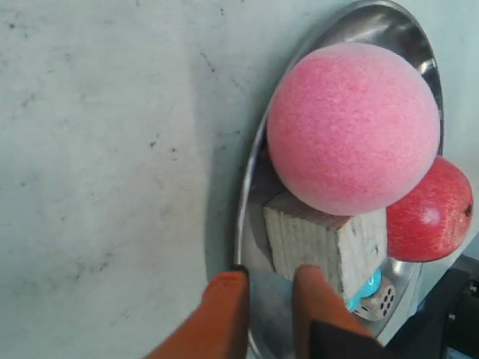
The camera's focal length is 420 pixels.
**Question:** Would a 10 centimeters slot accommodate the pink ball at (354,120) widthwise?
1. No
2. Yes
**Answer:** 2.

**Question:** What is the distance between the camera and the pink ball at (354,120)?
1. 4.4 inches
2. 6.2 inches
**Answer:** 2.

